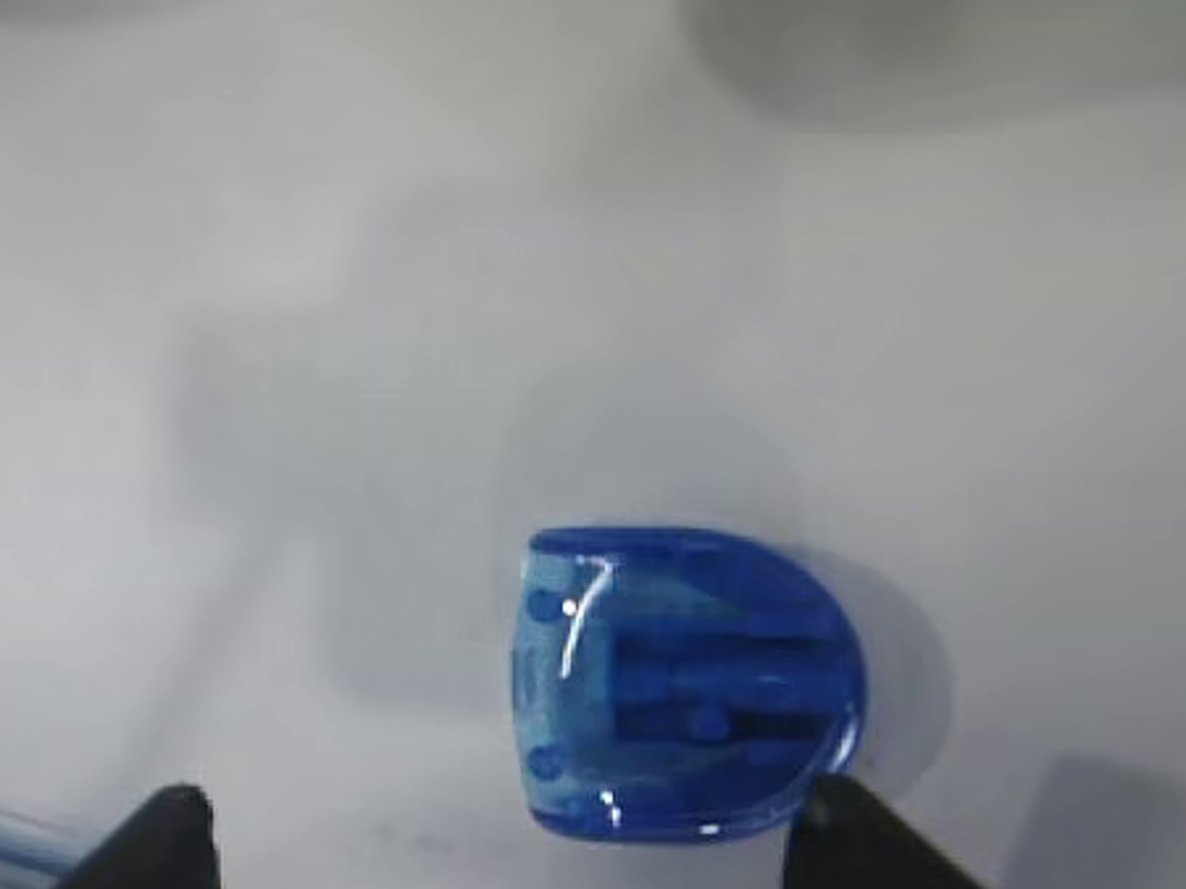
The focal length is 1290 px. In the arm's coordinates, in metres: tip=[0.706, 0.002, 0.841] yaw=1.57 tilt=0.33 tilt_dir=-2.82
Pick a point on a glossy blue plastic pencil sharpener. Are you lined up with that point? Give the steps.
Glossy blue plastic pencil sharpener: pixel (690, 677)
Going straight down, the gripper lands at: (516, 730)
Offset right in the picture ≈ 0.020 m
Offset up in the picture ≈ 0.007 m
Picture right, in the arm's axes = (cos(yaw), sin(yaw)) = (cos(1.57), sin(1.57)) = (0.001, 1.000)
Picture up, in the arm's axes = (-sin(yaw), cos(yaw)) = (-1.000, 0.001)
Move = offset right × picture right + offset up × picture up = 0.020 × (0.001, 1.000) + 0.007 × (-1.000, 0.001) = (-0.007, 0.020) m
New position = tip + move = (0.706, 0.002) + (-0.007, 0.020) = (0.699, 0.022) m
Length of the move = √((-0.007)² + 0.020²) = 0.021 m
Lined up (within 0.02 m)? 0.021 ≥ 0.02, so no
